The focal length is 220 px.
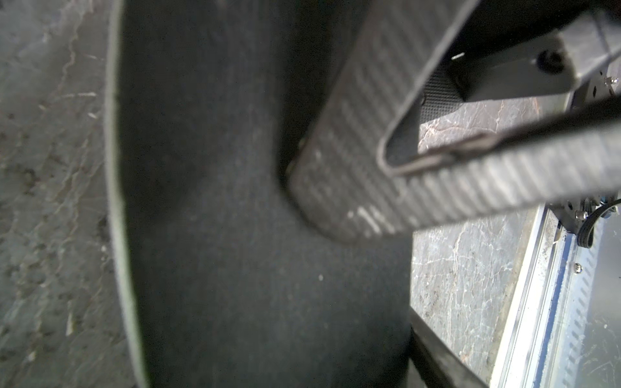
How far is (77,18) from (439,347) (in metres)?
0.168

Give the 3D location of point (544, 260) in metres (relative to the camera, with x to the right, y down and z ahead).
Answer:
(0.234, 0.070, 0.216)

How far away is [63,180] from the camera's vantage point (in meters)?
0.080

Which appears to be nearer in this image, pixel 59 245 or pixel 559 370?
pixel 59 245

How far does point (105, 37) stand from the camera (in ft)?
0.283

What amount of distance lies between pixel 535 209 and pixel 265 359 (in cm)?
27.9

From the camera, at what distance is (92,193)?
0.083 metres

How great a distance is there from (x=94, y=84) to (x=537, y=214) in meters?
0.339

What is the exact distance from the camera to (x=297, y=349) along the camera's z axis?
0.066 metres

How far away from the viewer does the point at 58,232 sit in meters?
0.078

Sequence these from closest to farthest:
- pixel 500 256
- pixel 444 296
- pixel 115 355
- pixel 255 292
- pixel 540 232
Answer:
1. pixel 255 292
2. pixel 115 355
3. pixel 444 296
4. pixel 500 256
5. pixel 540 232

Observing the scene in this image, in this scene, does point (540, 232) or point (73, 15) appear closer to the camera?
point (73, 15)

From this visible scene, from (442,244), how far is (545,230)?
0.155 metres

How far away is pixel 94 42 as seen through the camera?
3.34 inches

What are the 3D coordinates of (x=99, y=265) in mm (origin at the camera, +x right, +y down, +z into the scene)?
(-80, 28, 82)

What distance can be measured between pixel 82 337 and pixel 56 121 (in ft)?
0.245

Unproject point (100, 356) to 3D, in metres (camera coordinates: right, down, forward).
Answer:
(-0.078, 0.060, 0.081)

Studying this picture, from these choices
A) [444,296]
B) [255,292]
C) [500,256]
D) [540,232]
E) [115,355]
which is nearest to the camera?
[255,292]

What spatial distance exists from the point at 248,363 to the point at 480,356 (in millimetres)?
199

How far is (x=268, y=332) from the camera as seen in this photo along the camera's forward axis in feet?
0.210

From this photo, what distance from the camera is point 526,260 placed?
0.202 metres

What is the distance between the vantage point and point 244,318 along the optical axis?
0.063 meters

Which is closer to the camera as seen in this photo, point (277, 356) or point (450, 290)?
point (277, 356)
